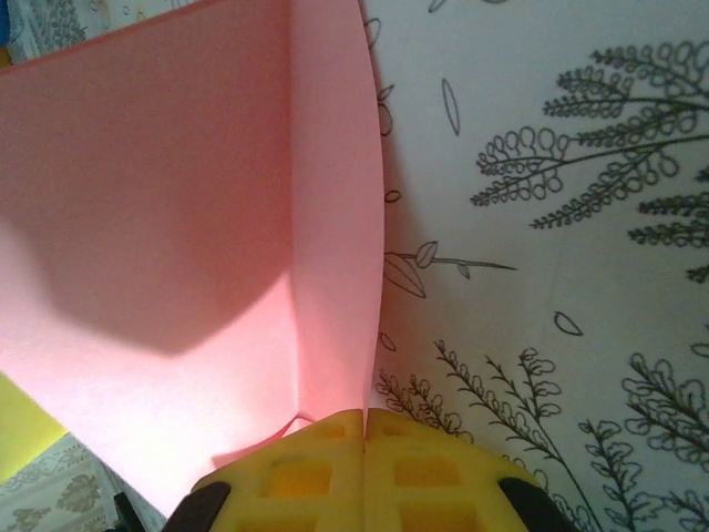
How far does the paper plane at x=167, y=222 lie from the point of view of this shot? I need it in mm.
Close to 80 millimetres.
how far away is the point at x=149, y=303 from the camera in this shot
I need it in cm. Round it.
8 centimetres.
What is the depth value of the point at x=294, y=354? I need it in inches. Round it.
Estimated at 4 inches.
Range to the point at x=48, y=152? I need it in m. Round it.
Maybe 0.06 metres.
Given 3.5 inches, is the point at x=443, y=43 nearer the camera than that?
Yep
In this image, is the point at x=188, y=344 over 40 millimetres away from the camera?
Yep
